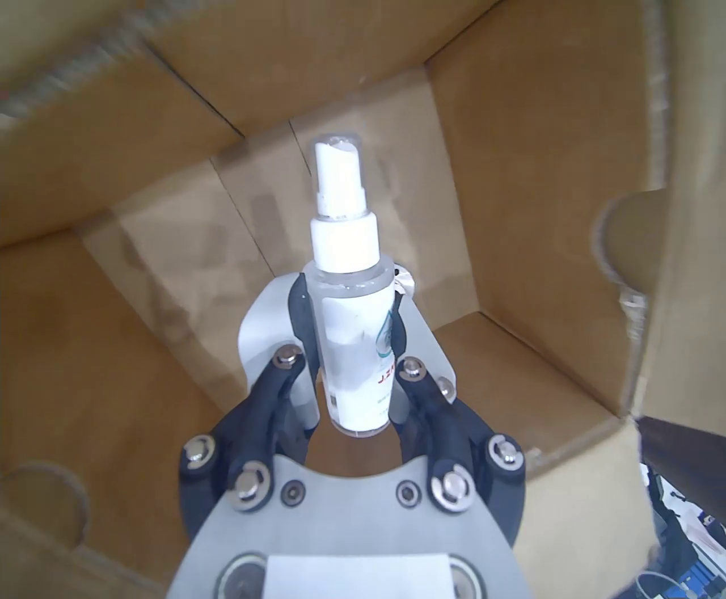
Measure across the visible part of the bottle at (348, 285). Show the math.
True span ≈ 3.5 cm
Opposite edges: (307, 286), (393, 285)
Span in the image = sqrt((393 - 307)^2 + (286 - 285)^2) = 86 px
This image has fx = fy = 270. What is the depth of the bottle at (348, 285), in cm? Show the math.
Depth = focal length * true span / span in the image = 270 * 3.5 / 86 = 11.0 cm
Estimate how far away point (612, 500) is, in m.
0.15
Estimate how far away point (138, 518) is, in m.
0.15
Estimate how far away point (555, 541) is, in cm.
15.0
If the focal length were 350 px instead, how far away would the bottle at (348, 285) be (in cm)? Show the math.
Depth = focal length * true span / span in the image = 350 * 3.5 / 86 = 14.2 cm
